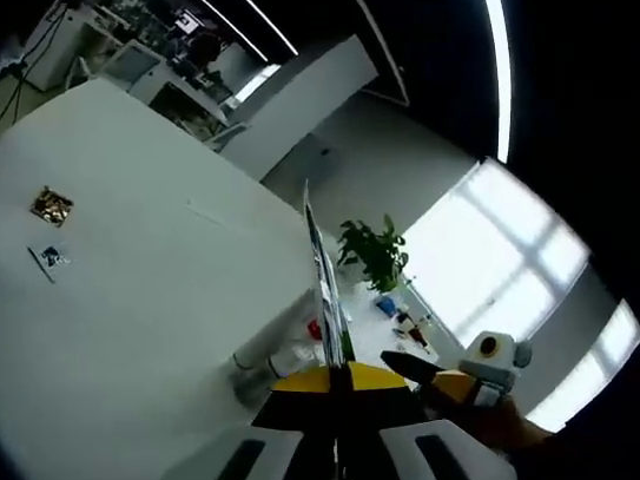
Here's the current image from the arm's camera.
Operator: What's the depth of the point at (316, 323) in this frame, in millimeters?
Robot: 311 mm, roughly.
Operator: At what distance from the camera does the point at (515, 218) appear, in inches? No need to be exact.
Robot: Looks like 81 in.
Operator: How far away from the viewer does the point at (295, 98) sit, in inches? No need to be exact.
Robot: I'd say 105 in.
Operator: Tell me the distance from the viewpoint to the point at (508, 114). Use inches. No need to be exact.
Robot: It's roughly 57 in from the lens.
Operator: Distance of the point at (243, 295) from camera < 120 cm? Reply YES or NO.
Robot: YES
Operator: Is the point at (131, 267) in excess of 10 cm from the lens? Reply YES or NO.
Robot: YES
